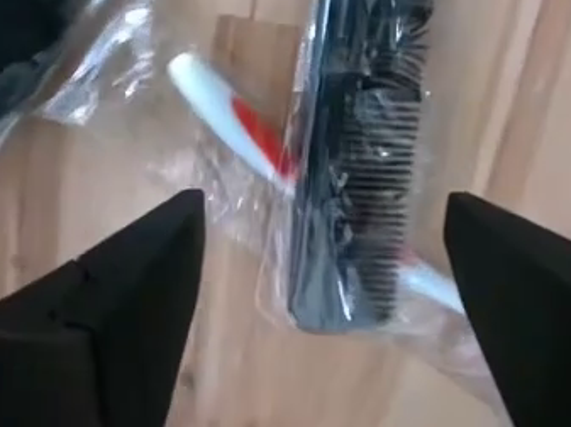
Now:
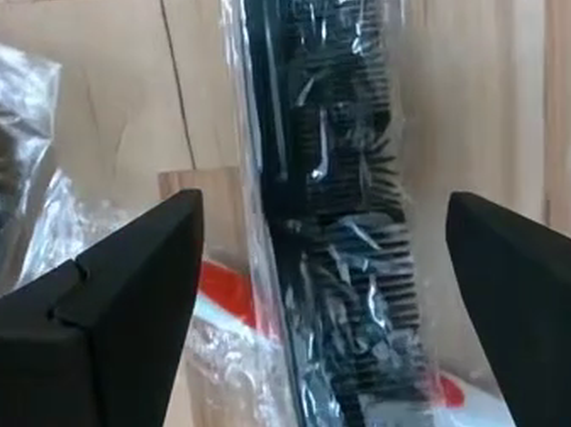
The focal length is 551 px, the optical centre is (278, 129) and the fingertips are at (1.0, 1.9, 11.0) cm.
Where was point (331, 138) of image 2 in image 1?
[385, 17]
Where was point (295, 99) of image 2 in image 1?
out of view
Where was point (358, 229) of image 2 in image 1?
[383, 100]
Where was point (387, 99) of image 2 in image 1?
out of view
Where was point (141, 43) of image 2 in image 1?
out of view
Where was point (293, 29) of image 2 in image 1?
out of view
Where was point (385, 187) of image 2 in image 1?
[413, 70]
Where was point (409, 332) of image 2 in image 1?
[399, 193]
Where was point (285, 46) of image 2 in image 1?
out of view
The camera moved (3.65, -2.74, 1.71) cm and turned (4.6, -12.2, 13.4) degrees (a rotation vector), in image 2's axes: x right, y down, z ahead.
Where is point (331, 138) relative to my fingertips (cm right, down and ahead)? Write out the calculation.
In image 1: (385, 17)
Lens distortion: small
Corrected for the turn = (385, 17) rotated by (-4.6, 12.2, -13.4) degrees = (484, 20)
Shift in x = 484 - 331 = 153 px
Pixels from centre = 484 - 278 = 206 px
Depth = (focal length * move right - pixels from centre * move ahead) / shift = (551 * 3.65 - 206 * 1.71) / 153 = (2011.15 - 352.26) / 153 = 1658.89 / 153 = 10.8 cm
Right of the camera = (x - centre x) * depth / focal length = (331 - 278) * 10.8 / 551 = 1.0 cm
Down from the camera = (y - centre y) * depth / focal length = (138 - 129) * 10.8 / 551 = 0.2 cm
From the fingertips = (right, down, depth) - fingertips = (1.0, 0.2, 10.8) - (1.0, 1.9, 11.0) = (0.0, -1.7, -0.2) cm
Would the fingertips close on that exact spot? maybe
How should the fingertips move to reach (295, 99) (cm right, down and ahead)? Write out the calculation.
In image 1: out of view, so can't triangulate
Depth: about 10.7 cm
Right of the camera = (x - centre x) * depth / focal length = (295 - 278) * 10.7 / 551 = 0.3 cm
Down from the camera = (y - centre y) * depth / focal length = (99 - 129) * 10.7 / 551 = -0.6 cm
From the fingertips = (right, down, depth) - fingertips = (0.3, -0.6, 10.7) - (1.0, 1.9, 11.0) = (-0.7, -2.5, -0.3) cm
Would the fingertips close on that exact spot? no
